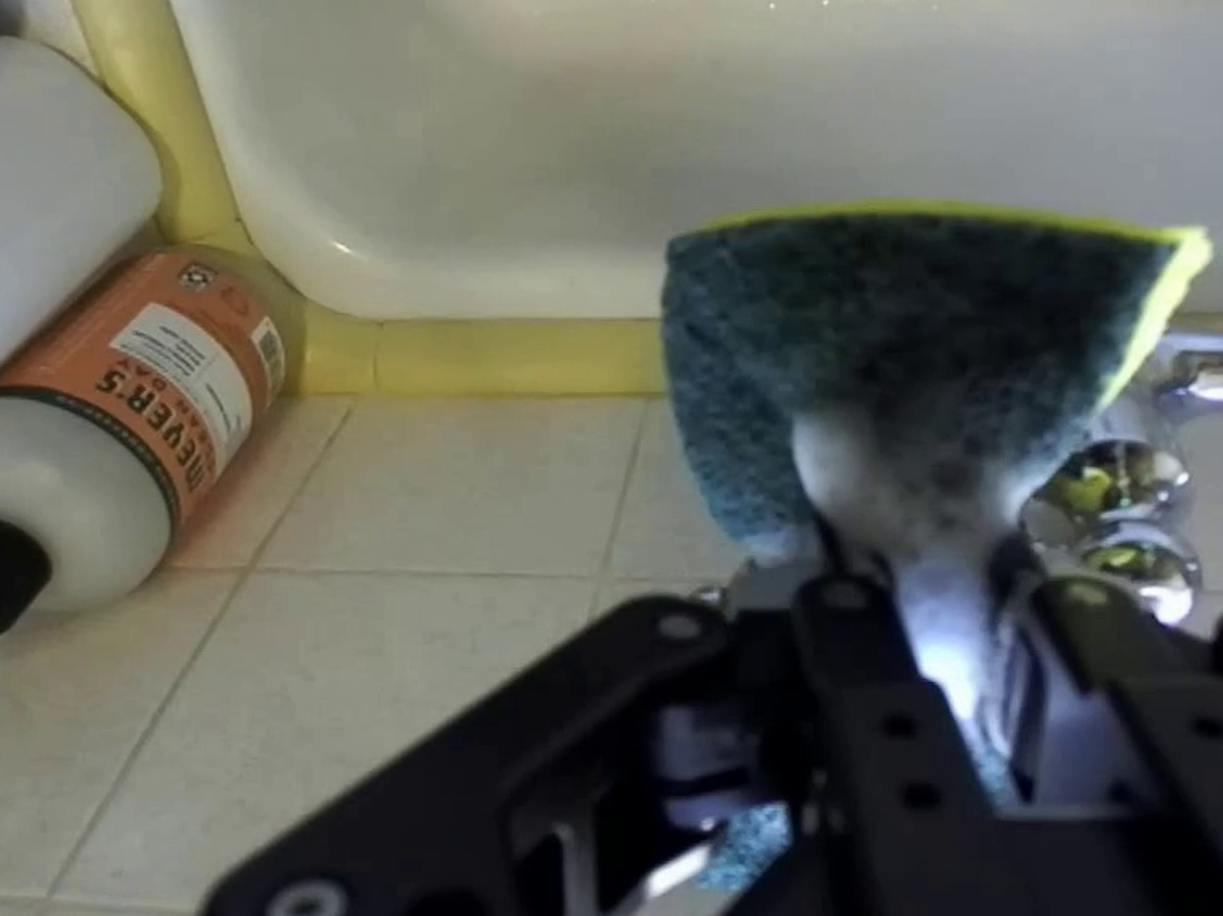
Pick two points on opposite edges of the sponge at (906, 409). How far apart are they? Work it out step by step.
Real size: about 5.4 cm
Endpoints: (664, 298), (1049, 474)
Size in the image = sqrt((1049 - 664)^2 + (474 - 298)^2) = 423 px
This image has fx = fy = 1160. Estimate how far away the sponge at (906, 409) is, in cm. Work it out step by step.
Distance = focal length * real size / size in the image = 1160 * 5.4 / 423 = 14.8 cm
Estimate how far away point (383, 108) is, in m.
0.453
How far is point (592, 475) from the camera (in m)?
0.376
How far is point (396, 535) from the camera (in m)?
0.357
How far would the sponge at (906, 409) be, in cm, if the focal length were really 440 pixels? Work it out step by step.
Distance = focal length * real size / size in the image = 440 * 5.4 / 423 = 5.6 cm
